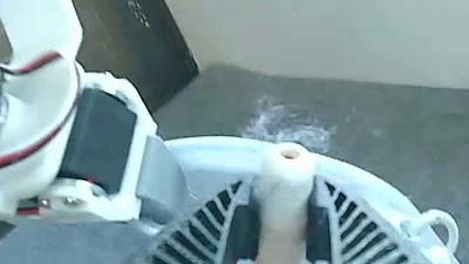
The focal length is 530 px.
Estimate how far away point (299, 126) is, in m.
0.597
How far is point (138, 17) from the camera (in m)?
0.661
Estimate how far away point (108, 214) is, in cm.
18.2
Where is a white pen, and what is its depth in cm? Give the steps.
Position in the image: (279, 211)
Edge pixels: (258, 255), (302, 260)
Apparent size = √((302 - 258)² + (260 - 255)²) = 44 px
True size ≈ 1.1 cm
Distance = focal length · true size / apparent size = 530 · 1.1 / 44 = 13.2 cm
